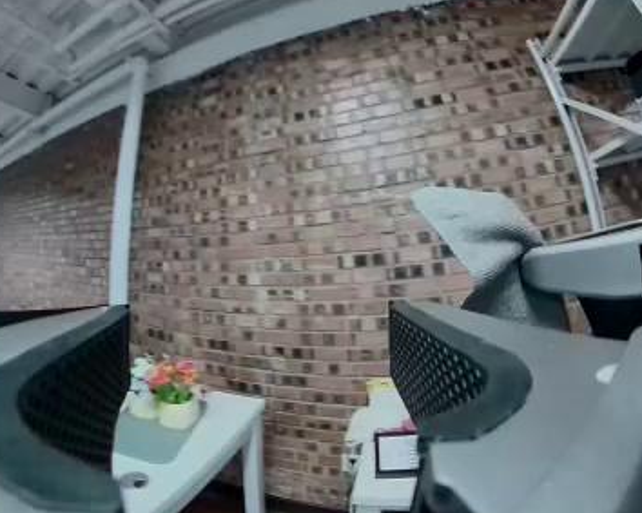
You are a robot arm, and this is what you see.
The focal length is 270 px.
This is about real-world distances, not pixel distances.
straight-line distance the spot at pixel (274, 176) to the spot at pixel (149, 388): 95 cm
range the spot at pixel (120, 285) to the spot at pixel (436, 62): 191 cm
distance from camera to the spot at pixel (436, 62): 102 cm
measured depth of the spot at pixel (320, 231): 116 cm
